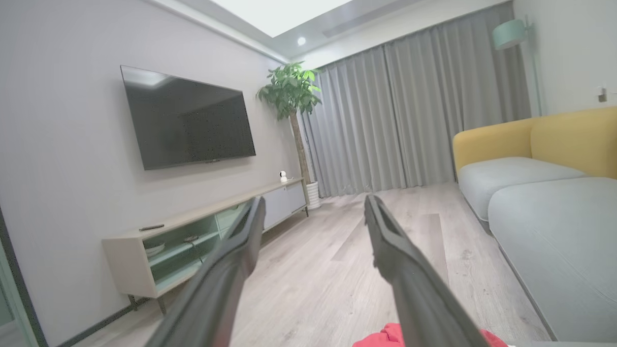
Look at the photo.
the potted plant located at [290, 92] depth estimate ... 3.14m
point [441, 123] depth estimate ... 3.31m
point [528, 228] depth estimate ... 0.86m
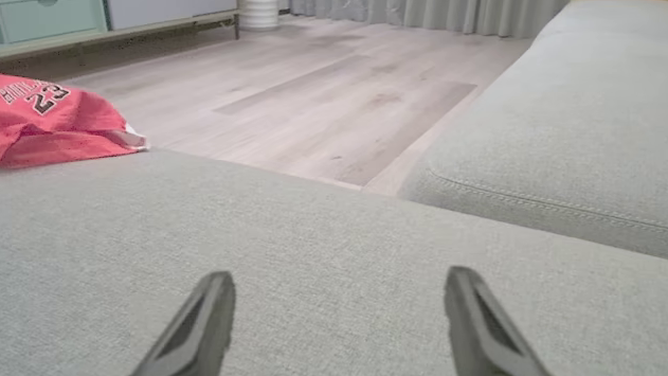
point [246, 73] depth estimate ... 2.41m
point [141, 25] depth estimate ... 2.47m
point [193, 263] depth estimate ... 0.30m
